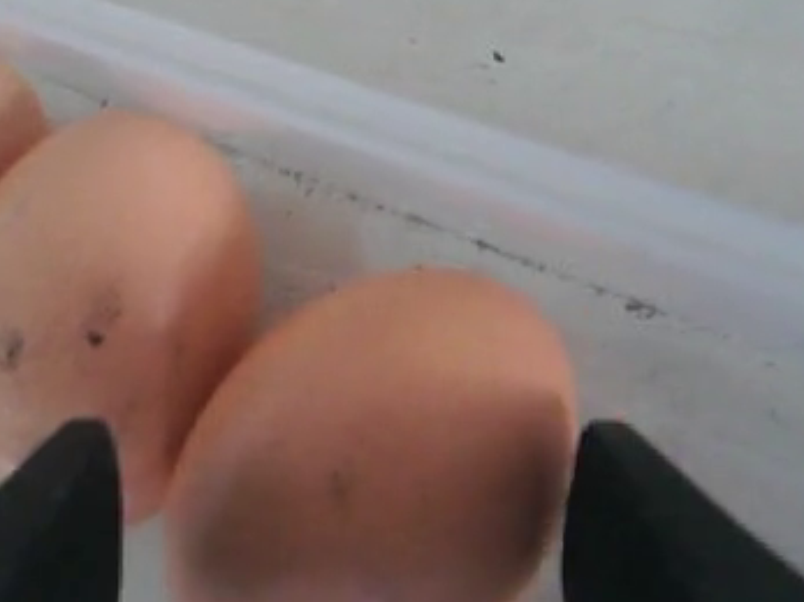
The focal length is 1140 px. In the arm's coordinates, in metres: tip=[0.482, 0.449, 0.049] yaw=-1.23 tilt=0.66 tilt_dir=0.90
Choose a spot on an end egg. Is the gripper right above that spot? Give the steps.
End egg: pixel (369, 489)
Spot straight below the gripper: (347, 501)
Gap right in the image ≈ 0.005 m
Gap up in the image ≈ 0.001 m
Image right, in the arm's axes = (cos(yaw), sin(yaw)) = (cos(-1.23), sin(-1.23)) = (0.334, -0.942)
Image up, in the arm's axes = (-sin(yaw), cos(yaw)) = (0.942, 0.334)
Move = gap right × image right + gap up × image up = 0.005 × (0.334, -0.942) + 0.001 × (0.942, 0.334) = (0.003, -0.004) m
New position = tip + move = (0.482, 0.449) + (0.003, -0.004) = (0.485, 0.445) m
Length of the move = √(0.003² + (-0.004)²) = 0.005 m
Lined up (within 0.02 m)? 0.005 < 0.02, so yes
